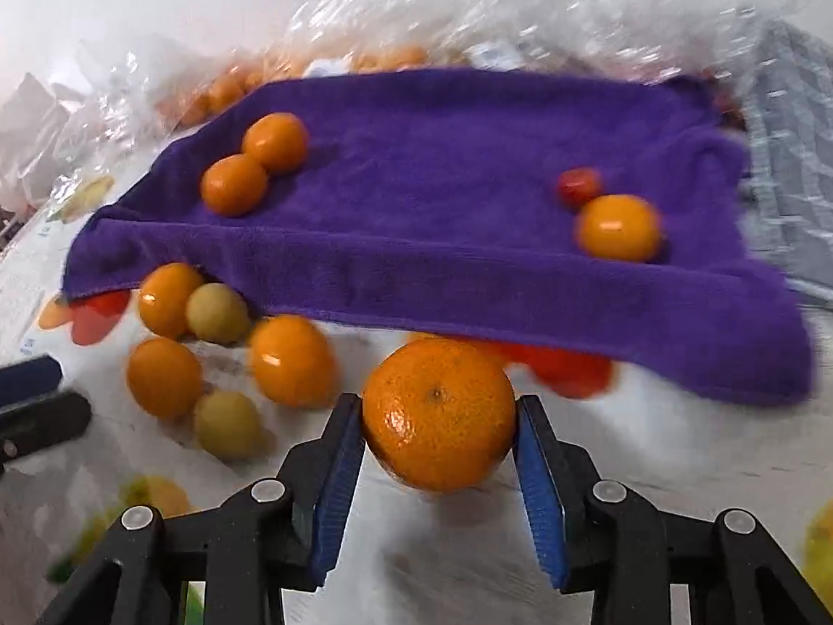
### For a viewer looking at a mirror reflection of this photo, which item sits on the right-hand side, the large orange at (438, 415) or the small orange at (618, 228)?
the large orange

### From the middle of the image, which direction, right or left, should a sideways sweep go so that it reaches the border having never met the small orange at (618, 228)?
left

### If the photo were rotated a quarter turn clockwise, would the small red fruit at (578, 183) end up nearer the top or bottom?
bottom

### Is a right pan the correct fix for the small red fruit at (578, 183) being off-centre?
yes

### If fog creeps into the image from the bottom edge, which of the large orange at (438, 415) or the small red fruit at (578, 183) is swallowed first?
the large orange

